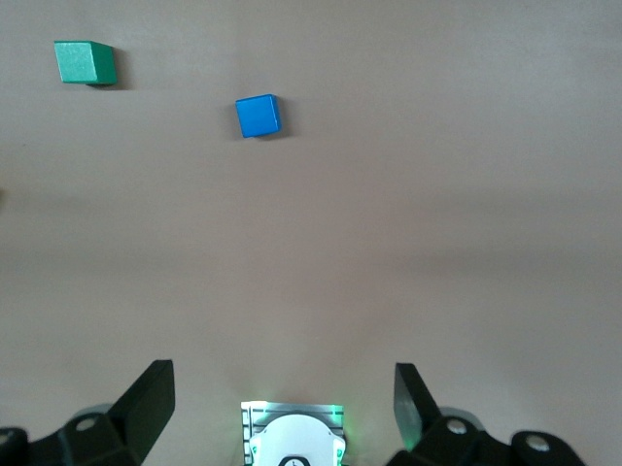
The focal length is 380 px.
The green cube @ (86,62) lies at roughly 48.1 centimeters from the camera.
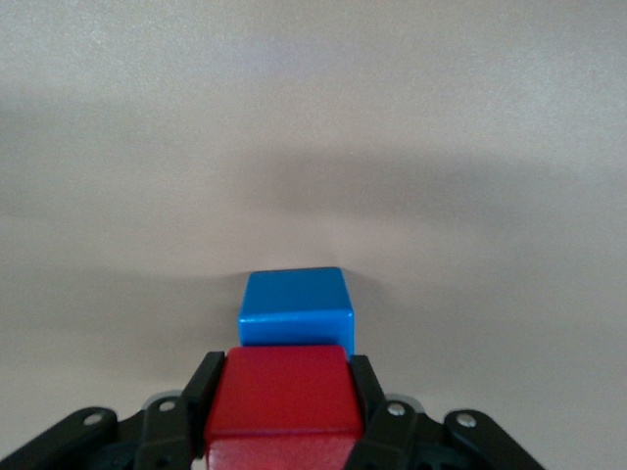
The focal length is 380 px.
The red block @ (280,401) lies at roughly 12.7 centimeters from the camera.
